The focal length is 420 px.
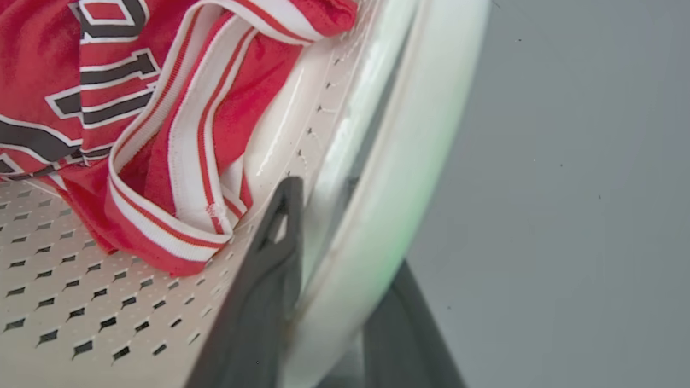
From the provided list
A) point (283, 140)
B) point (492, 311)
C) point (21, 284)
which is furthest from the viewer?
point (492, 311)

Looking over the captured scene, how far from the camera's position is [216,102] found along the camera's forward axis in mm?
223

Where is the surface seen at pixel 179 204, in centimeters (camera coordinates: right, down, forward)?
(-8.9, 0.5, 22.1)

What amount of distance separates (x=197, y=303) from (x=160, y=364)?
0.033 meters

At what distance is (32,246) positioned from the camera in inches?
7.99

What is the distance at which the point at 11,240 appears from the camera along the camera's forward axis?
20.0cm

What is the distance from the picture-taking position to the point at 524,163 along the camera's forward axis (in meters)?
0.433

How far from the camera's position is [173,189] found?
219mm

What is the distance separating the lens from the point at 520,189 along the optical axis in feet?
1.403

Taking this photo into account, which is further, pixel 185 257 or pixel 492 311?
pixel 492 311

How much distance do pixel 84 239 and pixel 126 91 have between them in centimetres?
8.5

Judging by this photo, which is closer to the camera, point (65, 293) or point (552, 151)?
point (65, 293)

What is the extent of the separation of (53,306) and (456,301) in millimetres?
326

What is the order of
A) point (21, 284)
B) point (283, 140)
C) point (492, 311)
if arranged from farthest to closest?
point (492, 311)
point (283, 140)
point (21, 284)

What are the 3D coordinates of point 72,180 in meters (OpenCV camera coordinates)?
(-0.146, -0.007, 0.214)

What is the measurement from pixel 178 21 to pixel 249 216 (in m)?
0.113

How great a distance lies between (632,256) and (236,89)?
1.433 ft

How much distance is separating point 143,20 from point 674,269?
534 millimetres

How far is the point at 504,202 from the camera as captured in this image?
0.422 metres

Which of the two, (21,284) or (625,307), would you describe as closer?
(21,284)

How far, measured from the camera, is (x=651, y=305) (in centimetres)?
45.2

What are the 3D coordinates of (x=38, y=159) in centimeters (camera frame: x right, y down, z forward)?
(-15.6, -1.8, 20.1)

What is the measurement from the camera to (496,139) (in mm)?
432
